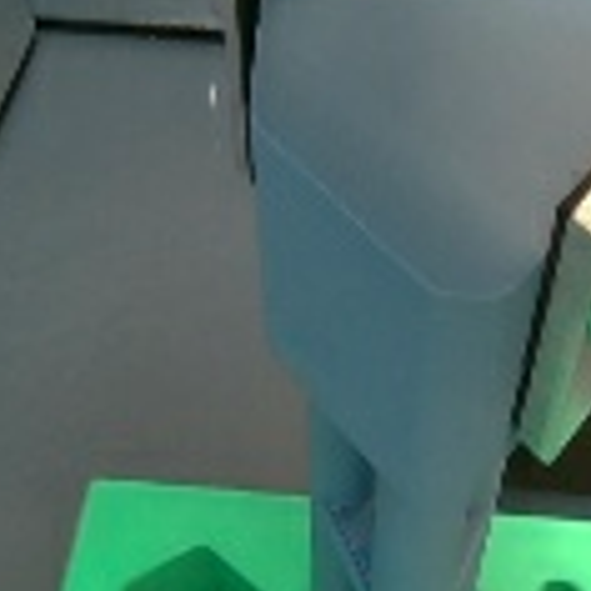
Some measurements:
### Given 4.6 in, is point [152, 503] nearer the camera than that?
No.

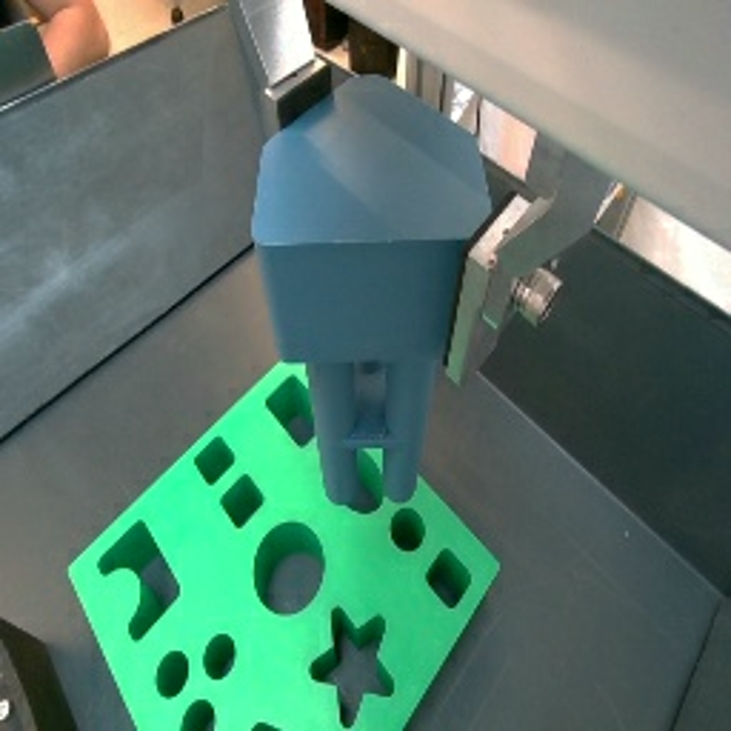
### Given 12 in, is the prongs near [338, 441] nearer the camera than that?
Yes.

